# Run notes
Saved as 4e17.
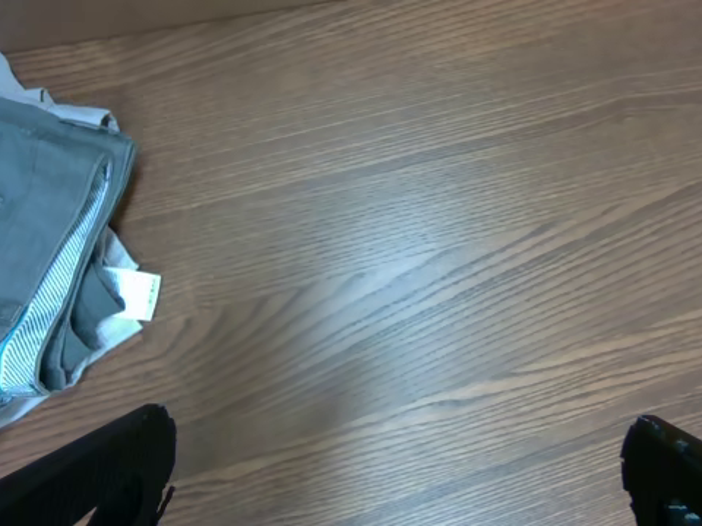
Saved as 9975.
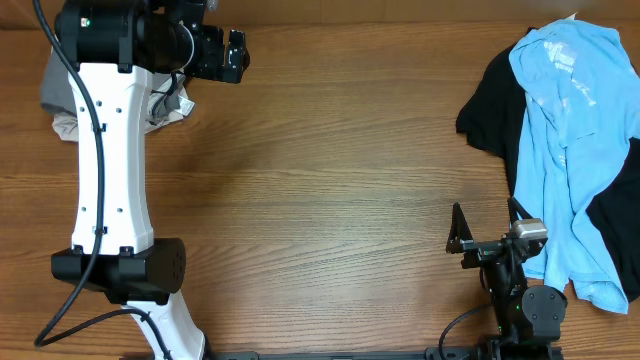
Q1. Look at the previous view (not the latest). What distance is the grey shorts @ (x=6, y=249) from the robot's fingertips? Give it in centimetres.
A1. The grey shorts @ (x=6, y=249) lies roughly 33.1 cm from the fingertips.

